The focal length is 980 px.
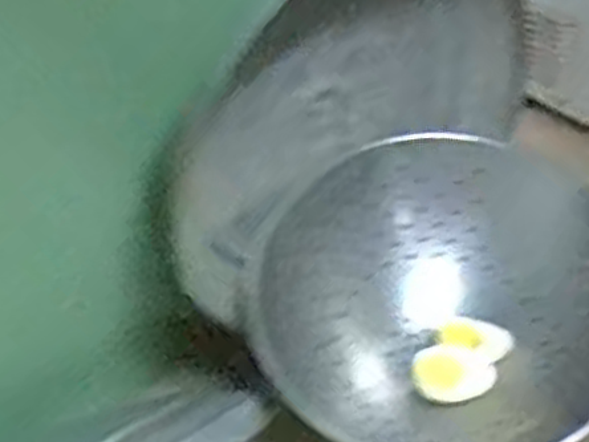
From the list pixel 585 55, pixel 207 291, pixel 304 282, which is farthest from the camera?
pixel 585 55

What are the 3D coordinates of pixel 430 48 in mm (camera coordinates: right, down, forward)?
(87, -111, 627)

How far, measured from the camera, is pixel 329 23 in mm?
565

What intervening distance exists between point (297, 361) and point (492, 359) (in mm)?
136

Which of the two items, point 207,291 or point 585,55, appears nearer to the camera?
point 207,291

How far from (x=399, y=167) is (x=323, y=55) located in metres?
0.107

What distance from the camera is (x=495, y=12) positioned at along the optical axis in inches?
24.55

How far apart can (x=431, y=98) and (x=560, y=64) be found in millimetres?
1031

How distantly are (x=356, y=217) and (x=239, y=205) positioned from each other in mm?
90

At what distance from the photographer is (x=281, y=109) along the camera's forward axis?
23.18 inches

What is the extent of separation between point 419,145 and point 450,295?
104mm

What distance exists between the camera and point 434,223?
659 mm

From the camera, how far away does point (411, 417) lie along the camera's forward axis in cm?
59.9

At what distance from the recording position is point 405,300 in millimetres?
659

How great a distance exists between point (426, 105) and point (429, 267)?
0.361 feet

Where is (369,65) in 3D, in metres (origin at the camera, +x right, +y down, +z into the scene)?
(0.047, -0.097, 0.608)

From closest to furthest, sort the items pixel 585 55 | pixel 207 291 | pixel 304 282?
pixel 207 291, pixel 304 282, pixel 585 55

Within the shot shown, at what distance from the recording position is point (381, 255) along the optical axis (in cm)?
65.9

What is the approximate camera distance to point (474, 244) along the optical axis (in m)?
0.660

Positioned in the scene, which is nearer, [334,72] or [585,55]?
[334,72]

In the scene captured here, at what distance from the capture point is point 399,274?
0.663 metres

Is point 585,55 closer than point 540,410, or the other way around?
point 540,410

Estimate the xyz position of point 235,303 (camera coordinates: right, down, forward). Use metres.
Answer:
(-0.034, 0.047, 0.571)
